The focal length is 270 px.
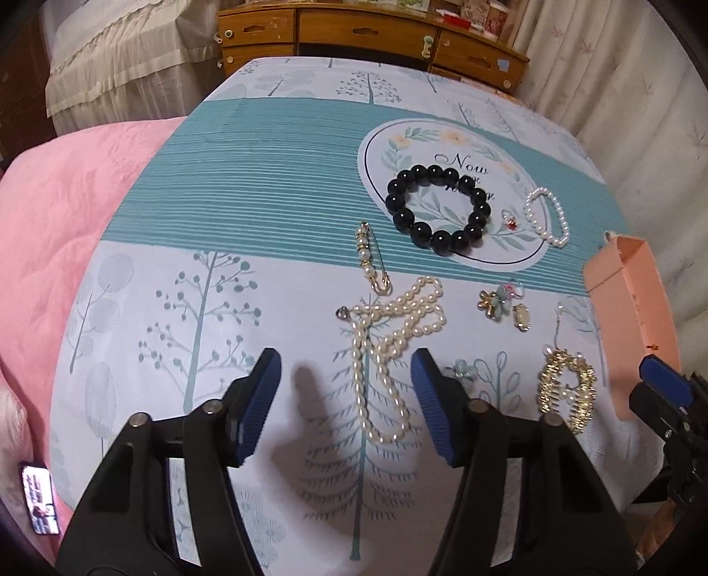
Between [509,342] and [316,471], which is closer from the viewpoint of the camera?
[316,471]

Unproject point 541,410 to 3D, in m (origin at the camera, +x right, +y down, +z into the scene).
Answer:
(0.134, 0.091, 0.135)

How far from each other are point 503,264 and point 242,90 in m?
0.380

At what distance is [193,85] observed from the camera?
820mm

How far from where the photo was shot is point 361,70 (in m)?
0.343

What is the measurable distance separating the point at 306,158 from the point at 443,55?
0.921m

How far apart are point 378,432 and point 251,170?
0.717ft

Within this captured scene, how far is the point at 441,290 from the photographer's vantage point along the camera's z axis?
6.67 inches

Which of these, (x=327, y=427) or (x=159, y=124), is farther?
(x=159, y=124)

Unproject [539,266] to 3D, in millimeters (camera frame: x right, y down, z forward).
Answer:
(165, -10, 191)

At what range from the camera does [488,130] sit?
0.956 feet

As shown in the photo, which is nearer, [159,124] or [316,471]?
[316,471]

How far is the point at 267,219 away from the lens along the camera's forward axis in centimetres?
18.7

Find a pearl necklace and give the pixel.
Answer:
(390, 350)

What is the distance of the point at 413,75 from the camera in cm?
35.5

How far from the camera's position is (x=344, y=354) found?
149 millimetres

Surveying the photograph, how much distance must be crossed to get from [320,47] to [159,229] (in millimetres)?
1009

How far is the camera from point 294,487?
11.1 cm
